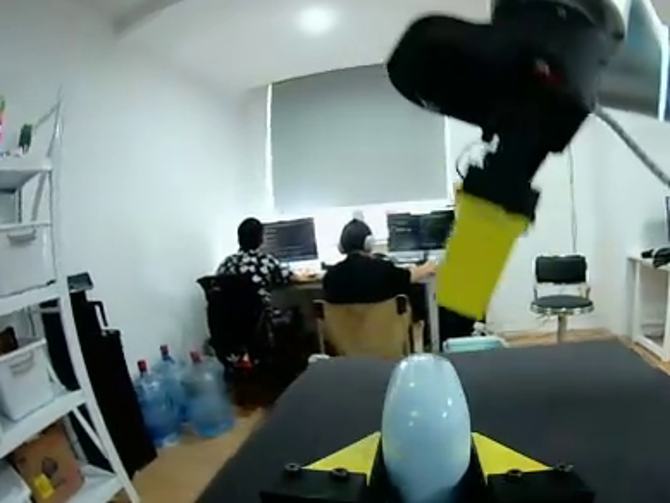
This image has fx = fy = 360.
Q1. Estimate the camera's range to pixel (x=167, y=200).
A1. 2.39 m

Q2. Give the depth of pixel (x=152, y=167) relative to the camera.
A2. 2.25 m

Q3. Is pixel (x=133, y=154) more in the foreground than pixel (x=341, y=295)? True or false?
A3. false

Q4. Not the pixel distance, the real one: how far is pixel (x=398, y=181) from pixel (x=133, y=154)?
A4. 2.00 m

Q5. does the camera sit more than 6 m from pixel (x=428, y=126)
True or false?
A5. false

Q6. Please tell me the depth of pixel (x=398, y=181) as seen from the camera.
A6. 2.83 m

